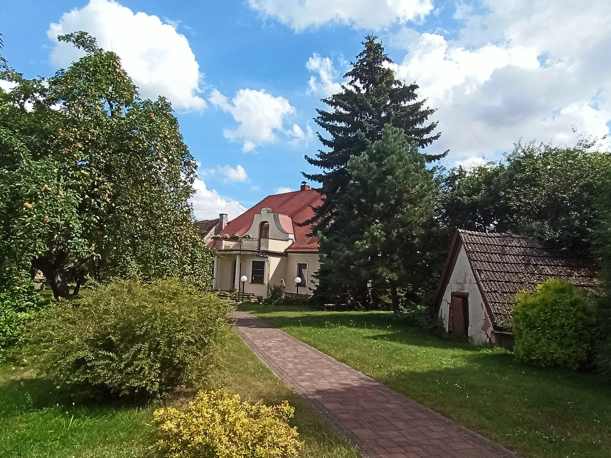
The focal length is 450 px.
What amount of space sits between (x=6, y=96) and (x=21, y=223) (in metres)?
4.42

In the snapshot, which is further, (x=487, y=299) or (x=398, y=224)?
(x=398, y=224)

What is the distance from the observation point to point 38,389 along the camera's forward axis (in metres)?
6.96

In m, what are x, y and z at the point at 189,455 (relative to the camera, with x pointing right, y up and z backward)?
(-0.90, -1.77, -3.47)

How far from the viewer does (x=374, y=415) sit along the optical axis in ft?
19.7

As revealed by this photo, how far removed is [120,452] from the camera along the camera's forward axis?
14.7ft

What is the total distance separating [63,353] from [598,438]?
6.65m

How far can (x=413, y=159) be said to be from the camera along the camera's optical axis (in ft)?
61.6

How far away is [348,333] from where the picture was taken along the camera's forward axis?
13664 millimetres

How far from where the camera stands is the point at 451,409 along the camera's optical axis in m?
6.29

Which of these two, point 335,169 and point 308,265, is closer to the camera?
point 335,169

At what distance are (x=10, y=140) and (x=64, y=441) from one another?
706 centimetres

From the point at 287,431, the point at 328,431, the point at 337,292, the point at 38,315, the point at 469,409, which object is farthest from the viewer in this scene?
the point at 337,292

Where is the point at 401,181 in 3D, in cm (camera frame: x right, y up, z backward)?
(381, 186, -1783)

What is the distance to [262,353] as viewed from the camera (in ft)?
34.7

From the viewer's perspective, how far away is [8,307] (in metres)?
8.74

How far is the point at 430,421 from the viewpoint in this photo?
5828 mm

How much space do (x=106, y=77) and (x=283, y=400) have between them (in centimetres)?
889

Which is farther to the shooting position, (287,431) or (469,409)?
(469,409)

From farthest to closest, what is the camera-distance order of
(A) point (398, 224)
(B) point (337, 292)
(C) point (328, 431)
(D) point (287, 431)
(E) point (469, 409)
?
(B) point (337, 292), (A) point (398, 224), (E) point (469, 409), (C) point (328, 431), (D) point (287, 431)

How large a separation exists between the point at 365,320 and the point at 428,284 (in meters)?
3.16

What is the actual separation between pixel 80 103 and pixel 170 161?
234 centimetres

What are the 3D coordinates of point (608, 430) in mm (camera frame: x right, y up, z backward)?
(3807, -2539, -5575)
